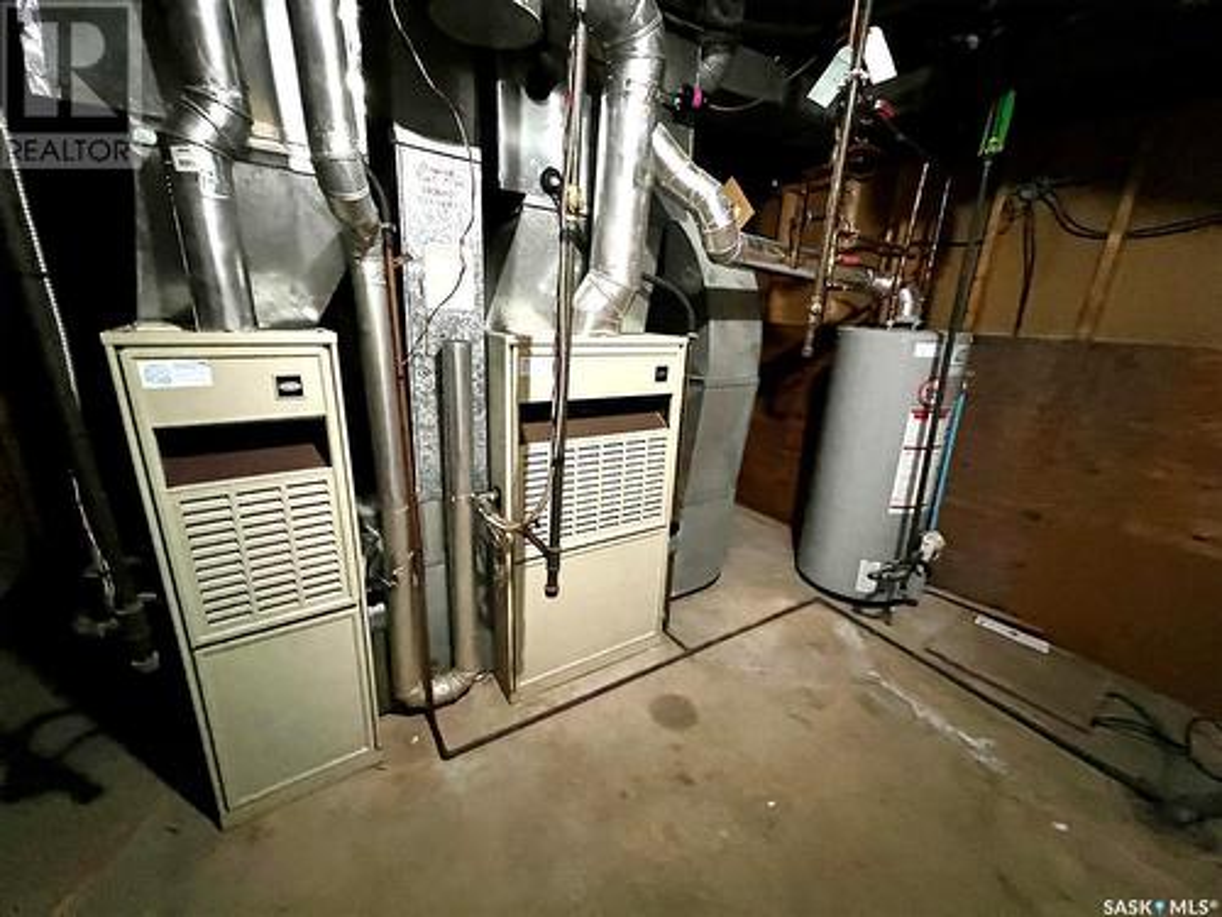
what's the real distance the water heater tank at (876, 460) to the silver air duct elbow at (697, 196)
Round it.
128 centimeters
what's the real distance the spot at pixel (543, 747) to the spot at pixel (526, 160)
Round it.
177 centimeters
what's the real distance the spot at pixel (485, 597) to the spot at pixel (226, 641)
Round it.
74 centimeters
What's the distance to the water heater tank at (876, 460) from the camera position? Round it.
243 centimeters
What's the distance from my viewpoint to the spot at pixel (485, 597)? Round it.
195 centimeters
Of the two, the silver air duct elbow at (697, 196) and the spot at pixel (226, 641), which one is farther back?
The silver air duct elbow at (697, 196)
